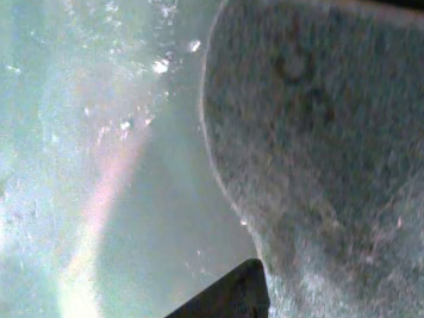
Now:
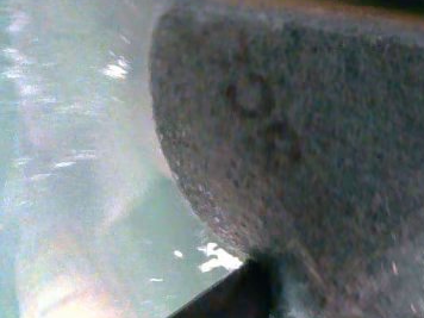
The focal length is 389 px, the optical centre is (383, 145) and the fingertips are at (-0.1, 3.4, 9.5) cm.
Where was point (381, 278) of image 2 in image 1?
[389, 231]
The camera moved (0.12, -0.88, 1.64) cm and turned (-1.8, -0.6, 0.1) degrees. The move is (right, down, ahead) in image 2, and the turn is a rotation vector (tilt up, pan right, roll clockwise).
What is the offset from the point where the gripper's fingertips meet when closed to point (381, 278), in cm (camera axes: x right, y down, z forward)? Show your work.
Same point in image 1: (389, 231)
Lens distortion: small
Without the rotation = (389, 231) rotated by (1.8, 0.6, -0.1) degrees = (393, 218)
Disparity in y = 218 - 278 = -60 px
Pixels from centre = 218 - 145 = 73 px
Depth = (focal length * move down - pixels from centre * move ahead) / disparity = (389 * (-0.88) - 73 * 1.64) / (-60) = (-342.32 - 119.72) / (-60) = -462.04 / (-60) = 7.7 cm
Right of the camera = (x - centre x) * depth / focal length = (381 - 383) * 7.7 / 389 = 0.0 cm
Down from the camera = (y - centre y) * depth / focal length = (278 - 145) * 7.7 / 389 = 2.6 cm
From the fingertips = (right, down, depth) - fingertips = (0.0, 2.6, 7.7) - (-0.1, 3.4, 9.5) = (0.1, -0.8, -1.8) cm
Between the fingers? maybe
